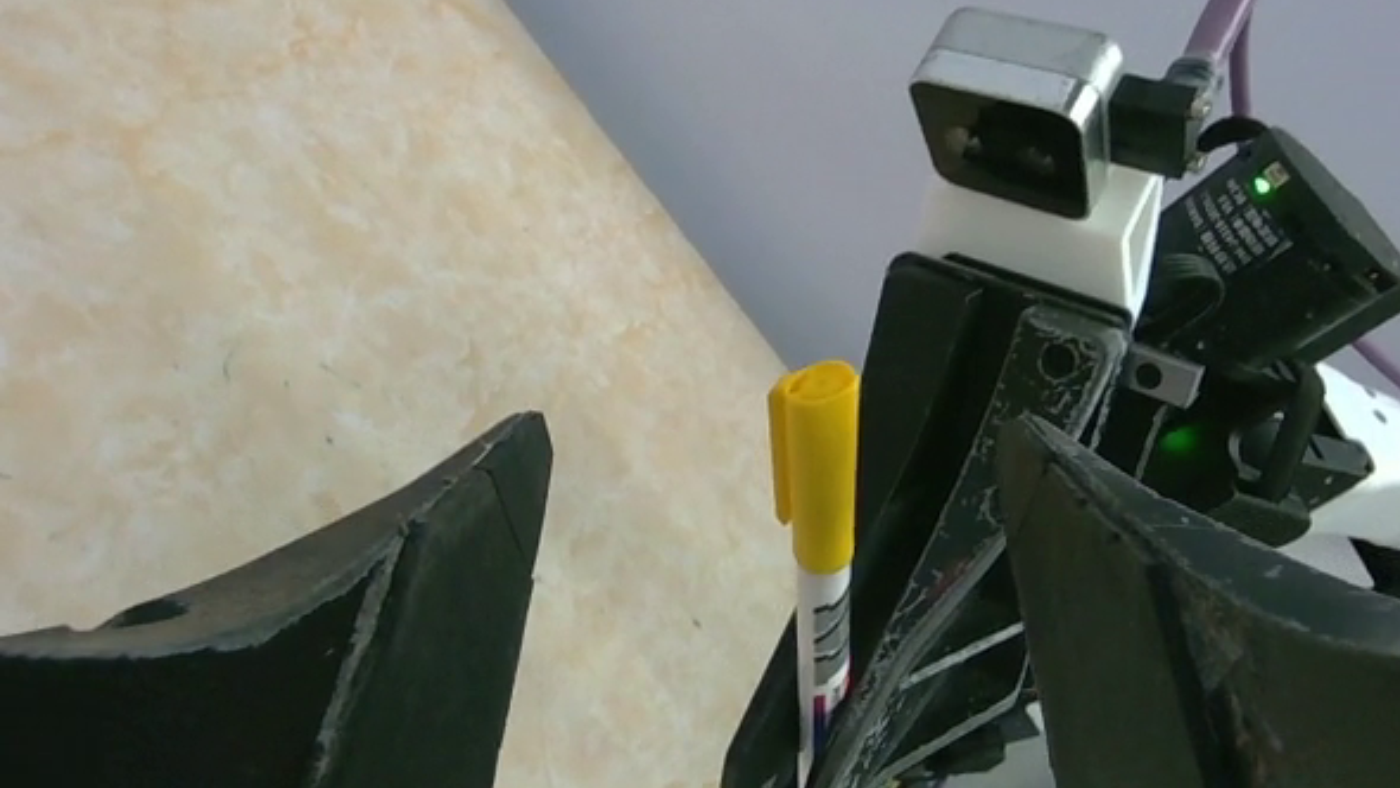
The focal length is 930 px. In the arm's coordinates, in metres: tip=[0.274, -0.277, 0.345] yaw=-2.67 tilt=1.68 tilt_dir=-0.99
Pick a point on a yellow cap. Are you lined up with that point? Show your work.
Yellow cap: at (815, 402)
Where the gripper would land if lowered vertically: (777, 438)
Error right in the picture: about -0.003 m
Error up in the picture: about -0.002 m
Picture right, in the arm's axes = (cos(yaw), sin(yaw)) = (cos(-2.67), sin(-2.67)) = (-0.891, -0.454)
Picture up, in the arm's axes = (-sin(yaw), cos(yaw)) = (0.454, -0.891)
Move = error right * picture right + error up * picture up = -0.003 * (-0.891, -0.454) + (-0.002) * (0.454, -0.891) = (0.002, 0.003) m
Target = tip + move = (0.274, -0.277) + (0.002, 0.003) = (0.276, -0.274) m
Distance to move = sqrt(0.002^2 + 0.003^2) = 0.004 m
Lined up (within 0.02 m)? 0.004 < 0.02, so yes
